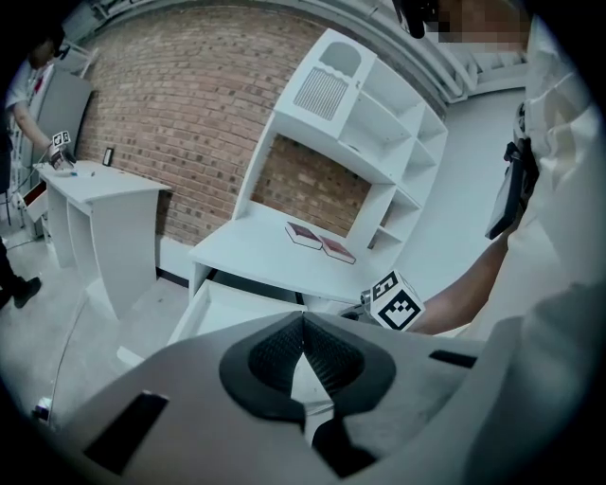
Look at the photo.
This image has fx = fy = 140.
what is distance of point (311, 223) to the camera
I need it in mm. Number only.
1021
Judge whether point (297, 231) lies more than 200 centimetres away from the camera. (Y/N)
N
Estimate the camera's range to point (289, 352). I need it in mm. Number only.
80
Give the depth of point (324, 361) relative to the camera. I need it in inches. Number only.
2.9
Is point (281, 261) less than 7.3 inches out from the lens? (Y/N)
N
